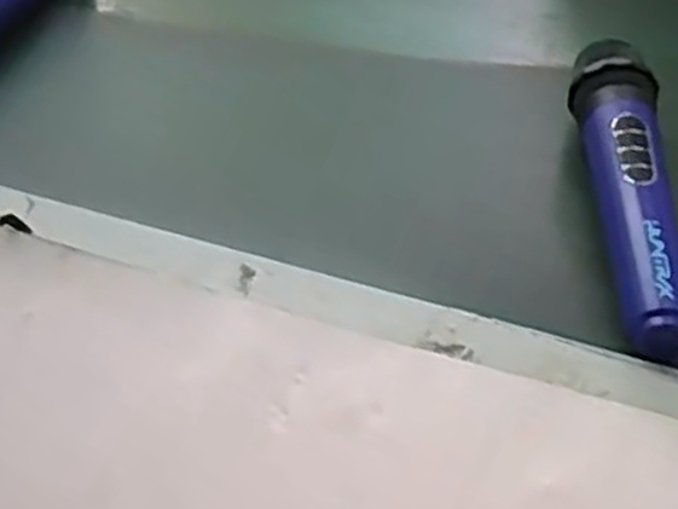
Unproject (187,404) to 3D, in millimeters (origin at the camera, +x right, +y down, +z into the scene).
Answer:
(-66, 66, 435)

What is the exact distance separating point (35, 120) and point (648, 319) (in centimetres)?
42.5

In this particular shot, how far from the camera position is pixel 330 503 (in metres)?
0.403

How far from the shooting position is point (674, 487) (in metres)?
0.387

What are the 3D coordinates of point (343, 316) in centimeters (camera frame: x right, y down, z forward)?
(0.3, 2.9, 46.3)

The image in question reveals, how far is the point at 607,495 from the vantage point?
389 mm

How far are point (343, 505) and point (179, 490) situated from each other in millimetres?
69

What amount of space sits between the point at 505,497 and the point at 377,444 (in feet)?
0.194

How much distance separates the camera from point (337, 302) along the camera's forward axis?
1.541 feet

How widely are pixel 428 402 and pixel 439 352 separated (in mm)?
28

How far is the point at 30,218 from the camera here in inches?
20.40

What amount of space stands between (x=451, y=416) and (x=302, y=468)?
2.67 inches

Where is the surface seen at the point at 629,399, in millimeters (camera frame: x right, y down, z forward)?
(127, 63, 421)

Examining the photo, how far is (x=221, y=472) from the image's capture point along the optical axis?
16.26 inches

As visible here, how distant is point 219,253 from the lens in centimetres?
49.4

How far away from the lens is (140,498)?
40.8cm

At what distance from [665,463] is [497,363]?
0.086 metres

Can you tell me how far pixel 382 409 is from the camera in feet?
1.413
